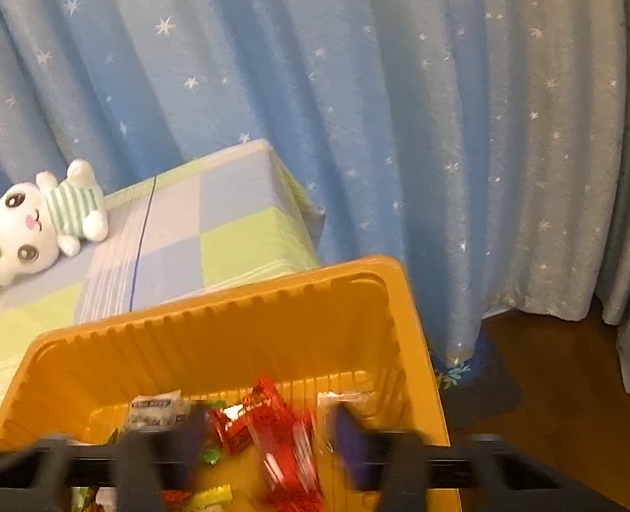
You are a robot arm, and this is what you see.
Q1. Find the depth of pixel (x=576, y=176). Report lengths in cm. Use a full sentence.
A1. From where the picture was taken, pixel (x=576, y=176) is about 86.6 cm away.

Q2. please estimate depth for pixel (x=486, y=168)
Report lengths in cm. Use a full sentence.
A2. The range from the camera to pixel (x=486, y=168) is 86.6 cm.

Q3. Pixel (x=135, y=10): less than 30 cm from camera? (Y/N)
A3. N

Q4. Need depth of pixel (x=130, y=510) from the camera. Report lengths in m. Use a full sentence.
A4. From the lens, pixel (x=130, y=510) is about 0.055 m away.

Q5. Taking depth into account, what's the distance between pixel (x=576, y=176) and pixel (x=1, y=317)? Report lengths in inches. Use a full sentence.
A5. The actual distance between pixel (x=576, y=176) and pixel (x=1, y=317) is close to 44.9 in.

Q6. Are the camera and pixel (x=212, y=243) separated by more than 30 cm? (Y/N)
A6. Y

